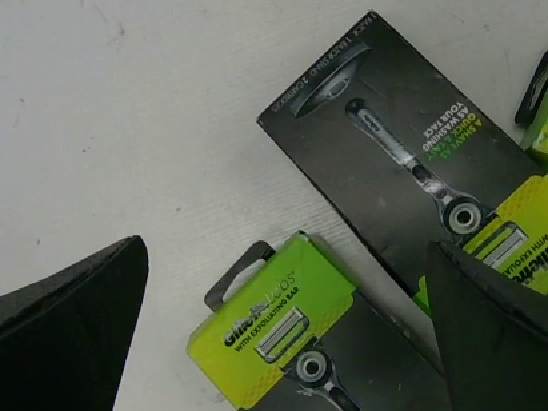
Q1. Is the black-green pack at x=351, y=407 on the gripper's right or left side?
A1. right

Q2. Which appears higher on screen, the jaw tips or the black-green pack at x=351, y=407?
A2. the jaw tips

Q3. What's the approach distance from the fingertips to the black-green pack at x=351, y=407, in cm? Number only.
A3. 0.6

